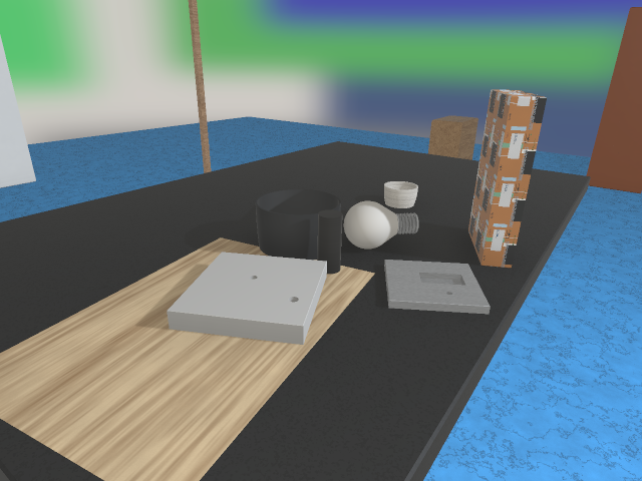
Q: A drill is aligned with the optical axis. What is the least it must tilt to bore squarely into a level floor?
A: 67°
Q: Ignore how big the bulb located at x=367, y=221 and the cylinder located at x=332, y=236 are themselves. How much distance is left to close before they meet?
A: 3.6 cm
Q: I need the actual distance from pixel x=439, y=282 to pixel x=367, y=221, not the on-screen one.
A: 10.5 cm
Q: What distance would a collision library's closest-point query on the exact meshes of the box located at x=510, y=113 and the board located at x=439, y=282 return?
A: 2.3 cm
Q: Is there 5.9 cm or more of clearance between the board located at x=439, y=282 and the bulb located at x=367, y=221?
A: no
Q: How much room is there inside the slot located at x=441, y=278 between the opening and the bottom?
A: 0.6 cm
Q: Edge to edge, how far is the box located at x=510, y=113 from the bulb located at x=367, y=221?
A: 7.1 cm
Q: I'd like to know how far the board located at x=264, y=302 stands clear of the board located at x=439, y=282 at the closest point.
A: 6.2 cm
